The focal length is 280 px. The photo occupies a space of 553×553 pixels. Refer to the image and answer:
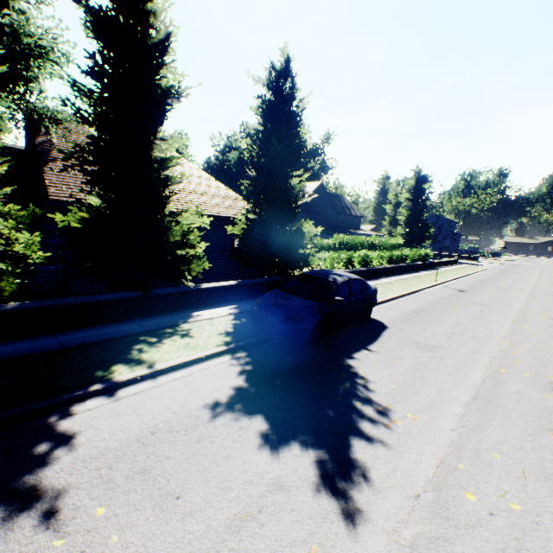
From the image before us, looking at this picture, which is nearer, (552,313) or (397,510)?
(397,510)

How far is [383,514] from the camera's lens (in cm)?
290

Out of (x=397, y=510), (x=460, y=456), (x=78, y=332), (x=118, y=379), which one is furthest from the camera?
(x=78, y=332)

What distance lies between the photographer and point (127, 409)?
429 cm

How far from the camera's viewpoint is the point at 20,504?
2.79 meters

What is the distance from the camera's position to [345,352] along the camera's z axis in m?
6.86

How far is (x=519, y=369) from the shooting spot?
6.52 m

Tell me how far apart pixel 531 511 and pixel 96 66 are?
1212 cm

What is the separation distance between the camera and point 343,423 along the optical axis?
4.26m

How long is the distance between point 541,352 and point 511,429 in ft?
16.3

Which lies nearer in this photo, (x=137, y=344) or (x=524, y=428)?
(x=524, y=428)

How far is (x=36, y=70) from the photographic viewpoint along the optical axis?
410 inches

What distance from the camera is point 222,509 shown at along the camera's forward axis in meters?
2.85

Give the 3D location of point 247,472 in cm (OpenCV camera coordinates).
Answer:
(-35, 234, 330)

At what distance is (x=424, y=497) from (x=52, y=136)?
16.3m

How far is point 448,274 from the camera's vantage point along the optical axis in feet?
78.9

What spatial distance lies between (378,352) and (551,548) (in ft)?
14.5

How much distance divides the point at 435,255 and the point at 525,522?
54742 mm

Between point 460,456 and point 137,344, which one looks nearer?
point 460,456

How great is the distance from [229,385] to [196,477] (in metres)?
1.95

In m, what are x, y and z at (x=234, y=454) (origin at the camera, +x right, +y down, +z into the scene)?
(-0.54, 2.29, 3.55)

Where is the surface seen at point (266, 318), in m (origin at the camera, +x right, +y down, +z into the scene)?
(-0.25, 1.07, 7.07)

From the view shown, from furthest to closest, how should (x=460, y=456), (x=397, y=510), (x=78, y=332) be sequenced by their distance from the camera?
(x=78, y=332)
(x=460, y=456)
(x=397, y=510)
